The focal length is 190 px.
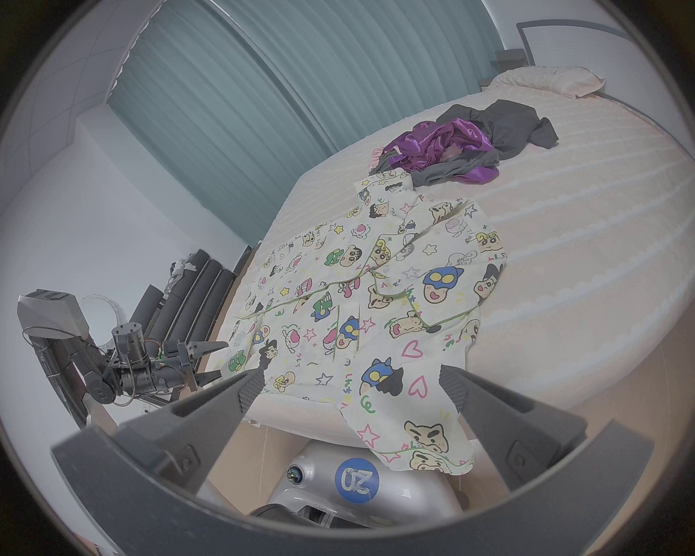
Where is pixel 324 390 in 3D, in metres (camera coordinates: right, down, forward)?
(-0.030, 0.147, 0.225)

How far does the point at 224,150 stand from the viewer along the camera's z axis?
4.612 ft

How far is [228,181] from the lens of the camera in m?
1.676

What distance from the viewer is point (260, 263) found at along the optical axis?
658mm

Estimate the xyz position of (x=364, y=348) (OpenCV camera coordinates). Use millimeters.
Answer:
(23, 90, 232)

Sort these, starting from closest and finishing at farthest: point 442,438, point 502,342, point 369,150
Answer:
1. point 442,438
2. point 502,342
3. point 369,150

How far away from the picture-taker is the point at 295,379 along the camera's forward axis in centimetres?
26.7

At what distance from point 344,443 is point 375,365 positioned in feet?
0.436

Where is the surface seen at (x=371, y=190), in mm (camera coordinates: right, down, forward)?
(62, -214, 435)

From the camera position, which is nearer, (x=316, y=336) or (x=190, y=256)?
(x=316, y=336)

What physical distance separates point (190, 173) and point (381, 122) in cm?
202.8

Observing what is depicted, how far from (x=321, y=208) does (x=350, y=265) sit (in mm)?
376

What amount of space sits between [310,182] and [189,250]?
5.624ft

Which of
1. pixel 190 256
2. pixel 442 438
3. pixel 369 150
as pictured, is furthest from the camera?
pixel 190 256

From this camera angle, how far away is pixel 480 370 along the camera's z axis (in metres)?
0.156

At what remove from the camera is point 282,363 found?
299 mm

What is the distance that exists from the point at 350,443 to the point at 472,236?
33.8cm

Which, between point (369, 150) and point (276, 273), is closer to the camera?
point (276, 273)

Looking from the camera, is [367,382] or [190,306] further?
[190,306]

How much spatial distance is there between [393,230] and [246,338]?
0.395 metres

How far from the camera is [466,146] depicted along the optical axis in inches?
11.11

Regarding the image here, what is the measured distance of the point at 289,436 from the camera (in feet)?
2.073

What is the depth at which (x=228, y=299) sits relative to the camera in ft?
5.994
